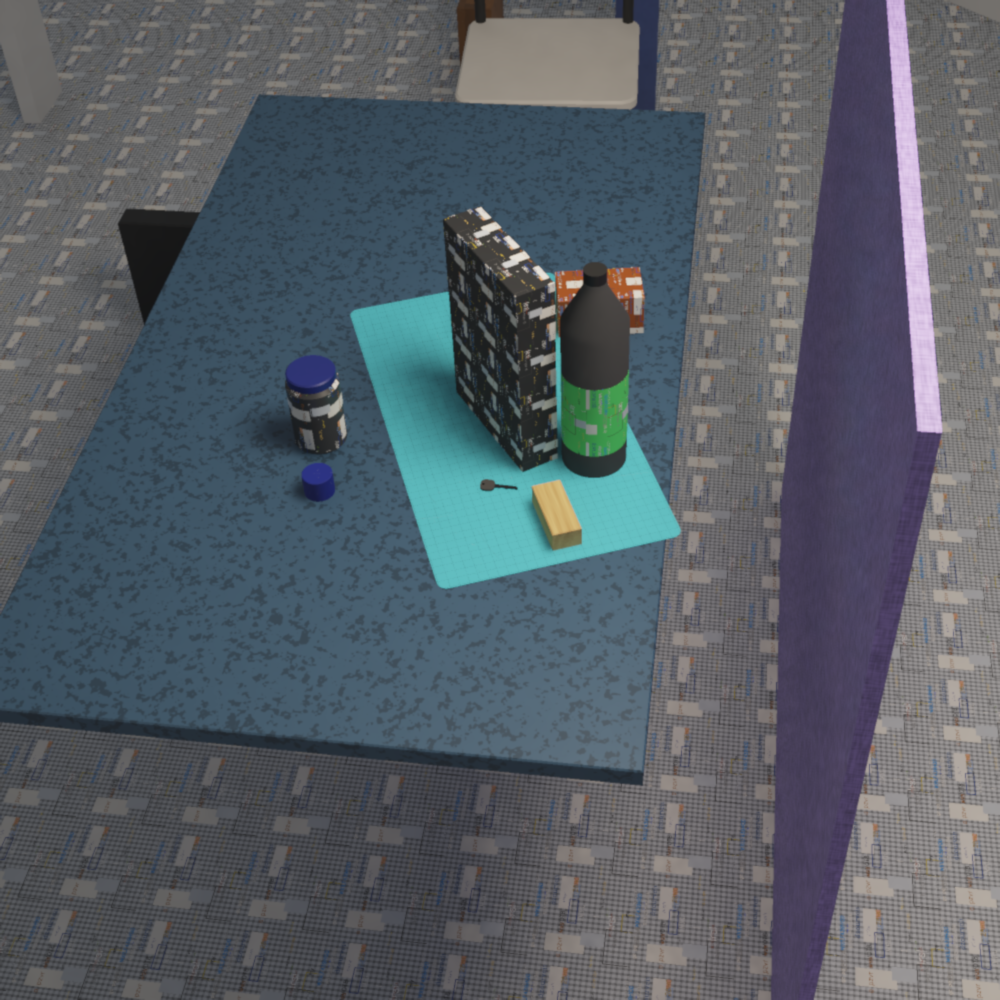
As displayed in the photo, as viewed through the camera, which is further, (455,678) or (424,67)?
(424,67)

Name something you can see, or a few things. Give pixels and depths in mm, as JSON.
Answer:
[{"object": "block", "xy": [556, 515], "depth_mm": 1930}, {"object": "bottle", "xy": [594, 377], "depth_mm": 1896}]

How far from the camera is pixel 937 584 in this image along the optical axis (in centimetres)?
308.7

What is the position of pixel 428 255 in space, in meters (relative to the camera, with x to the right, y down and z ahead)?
(-0.114, -0.388, 2.395)

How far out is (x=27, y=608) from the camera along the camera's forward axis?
6.220 ft

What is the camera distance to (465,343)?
2.04 metres

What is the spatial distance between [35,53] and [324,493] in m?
3.00

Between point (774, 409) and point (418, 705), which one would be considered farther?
point (774, 409)

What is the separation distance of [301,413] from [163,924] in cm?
108.1

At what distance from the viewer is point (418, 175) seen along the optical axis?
8.395 ft

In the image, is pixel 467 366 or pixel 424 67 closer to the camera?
pixel 467 366

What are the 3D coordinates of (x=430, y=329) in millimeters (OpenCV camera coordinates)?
(-104, -255, 2260)

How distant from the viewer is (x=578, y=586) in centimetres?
188.5

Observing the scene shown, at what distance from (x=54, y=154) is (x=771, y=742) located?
2.80 m

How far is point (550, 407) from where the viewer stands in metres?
1.98

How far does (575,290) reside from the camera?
2204 millimetres

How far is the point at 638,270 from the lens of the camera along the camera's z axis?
2232 mm

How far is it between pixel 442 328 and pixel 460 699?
27.43 inches
